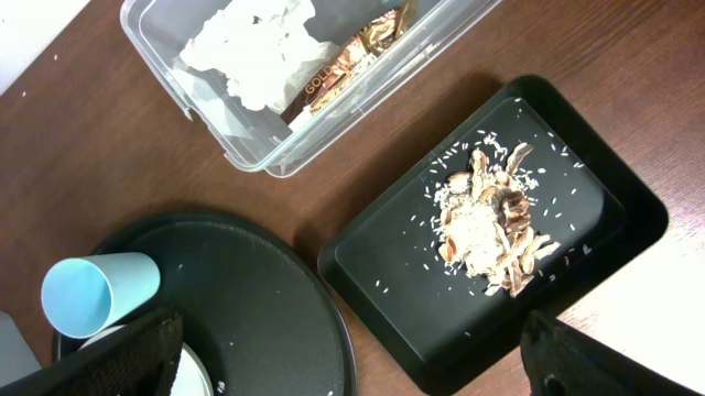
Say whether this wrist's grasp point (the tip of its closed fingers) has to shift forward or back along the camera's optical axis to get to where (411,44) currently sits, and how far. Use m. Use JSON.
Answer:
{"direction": "forward", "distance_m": 0.210}

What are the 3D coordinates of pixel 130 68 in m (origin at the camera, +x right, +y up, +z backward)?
(-0.256, 0.150, -0.415)

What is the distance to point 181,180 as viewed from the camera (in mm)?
410

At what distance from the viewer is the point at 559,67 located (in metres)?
0.34

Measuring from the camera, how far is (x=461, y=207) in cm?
35.5

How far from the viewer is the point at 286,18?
344 millimetres

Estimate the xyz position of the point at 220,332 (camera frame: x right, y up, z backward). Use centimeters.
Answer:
(-14.6, -15.5, -40.5)

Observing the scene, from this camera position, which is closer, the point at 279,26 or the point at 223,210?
the point at 279,26

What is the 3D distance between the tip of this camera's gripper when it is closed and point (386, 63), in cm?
25.0

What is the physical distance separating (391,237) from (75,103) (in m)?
0.41

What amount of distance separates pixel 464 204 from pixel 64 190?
0.47m

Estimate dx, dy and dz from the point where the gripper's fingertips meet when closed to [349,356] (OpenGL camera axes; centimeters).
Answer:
(0.1, -13.2, -27.5)

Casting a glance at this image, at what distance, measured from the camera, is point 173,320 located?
0.09 meters

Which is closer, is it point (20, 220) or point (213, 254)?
point (213, 254)

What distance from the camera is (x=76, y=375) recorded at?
0.06 meters

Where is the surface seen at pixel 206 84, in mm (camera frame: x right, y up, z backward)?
(-143, 113, -358)

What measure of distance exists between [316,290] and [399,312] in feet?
0.30

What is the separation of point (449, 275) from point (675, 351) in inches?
8.70

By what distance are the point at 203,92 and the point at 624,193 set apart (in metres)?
0.41

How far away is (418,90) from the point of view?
36.6cm

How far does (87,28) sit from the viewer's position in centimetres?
42.2

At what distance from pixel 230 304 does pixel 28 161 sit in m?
0.32

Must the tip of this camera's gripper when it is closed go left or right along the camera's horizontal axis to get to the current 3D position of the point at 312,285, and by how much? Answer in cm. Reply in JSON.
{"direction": "left", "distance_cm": 4.0}

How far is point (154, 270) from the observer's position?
0.40 metres

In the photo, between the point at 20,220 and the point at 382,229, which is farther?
the point at 20,220
